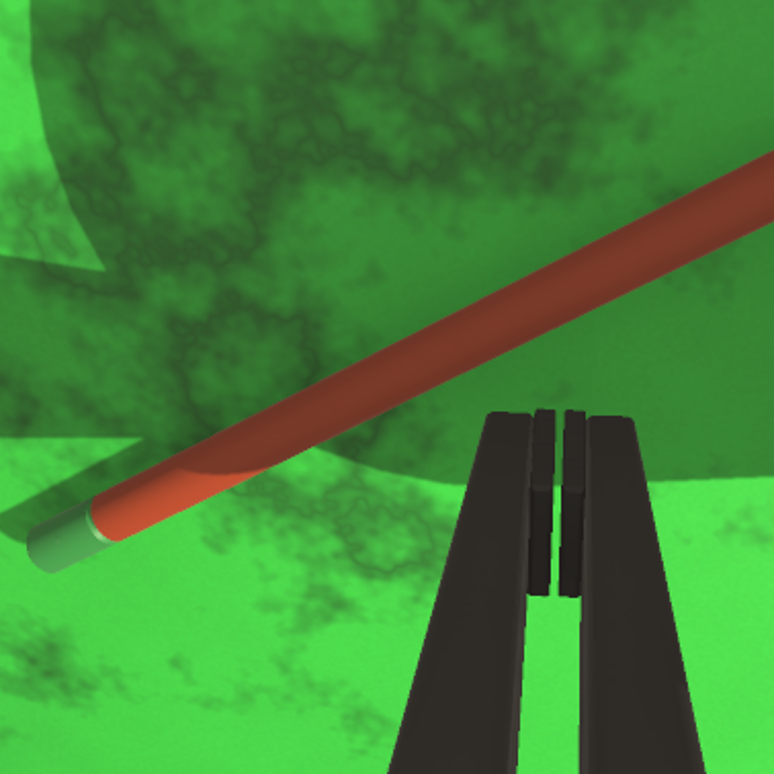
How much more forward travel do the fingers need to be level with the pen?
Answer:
0.008 meters.
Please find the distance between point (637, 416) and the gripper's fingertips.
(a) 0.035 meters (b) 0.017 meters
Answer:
b
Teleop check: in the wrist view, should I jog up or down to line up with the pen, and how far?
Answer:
Up: 0.013 meters.
